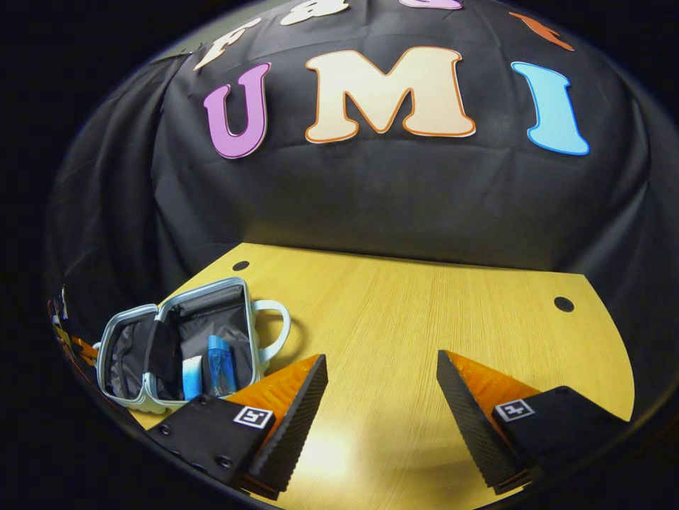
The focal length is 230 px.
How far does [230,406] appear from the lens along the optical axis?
0.226ft

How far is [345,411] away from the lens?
24.2 centimetres

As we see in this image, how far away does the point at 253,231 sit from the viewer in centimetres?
65.9

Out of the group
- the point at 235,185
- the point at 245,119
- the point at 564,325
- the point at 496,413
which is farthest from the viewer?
the point at 235,185

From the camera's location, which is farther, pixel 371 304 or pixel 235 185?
pixel 235 185

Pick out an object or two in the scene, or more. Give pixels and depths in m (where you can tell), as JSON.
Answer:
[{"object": "pale blue suitcase", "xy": [140, 400]}, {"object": "wooden table", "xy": [421, 319], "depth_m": 0.371}, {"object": "blue bottle", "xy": [218, 365], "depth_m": 0.301}]

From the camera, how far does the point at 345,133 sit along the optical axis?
1.368 ft

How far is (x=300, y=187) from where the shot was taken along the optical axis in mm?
517

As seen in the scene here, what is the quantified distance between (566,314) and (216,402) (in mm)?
568

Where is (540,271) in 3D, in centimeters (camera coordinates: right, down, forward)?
(51.2, 4.4, 40.9)

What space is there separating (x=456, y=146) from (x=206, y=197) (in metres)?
0.732

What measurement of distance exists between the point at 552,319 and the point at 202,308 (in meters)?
0.745

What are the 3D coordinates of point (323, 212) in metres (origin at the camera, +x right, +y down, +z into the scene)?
(-0.040, -0.117, 0.537)

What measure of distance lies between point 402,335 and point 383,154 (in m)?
0.398

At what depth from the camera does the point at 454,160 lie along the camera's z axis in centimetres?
37.5

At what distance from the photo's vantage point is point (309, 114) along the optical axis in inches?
16.35

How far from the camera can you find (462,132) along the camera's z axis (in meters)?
0.341

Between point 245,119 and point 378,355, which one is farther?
point 245,119
